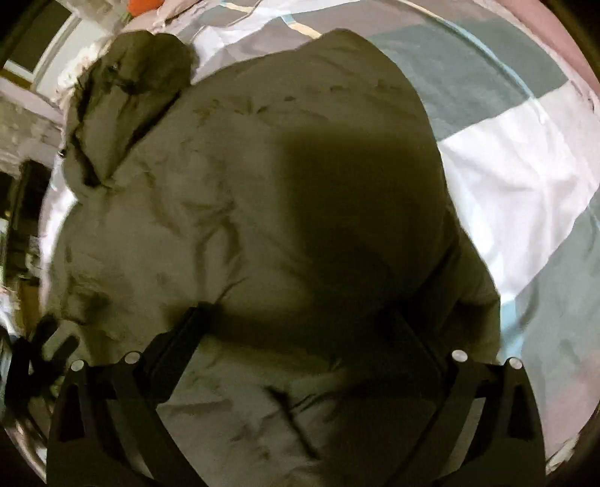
what is distance of pixel (x=105, y=233) to the camera 11.9 cm or so.
From the camera's point of view, is pixel (x=355, y=284) more than 5 cm away? (yes/no) Yes
Please determine whether pixel (x=133, y=319) is closer to the camera than pixel (x=366, y=369). (yes/no) No
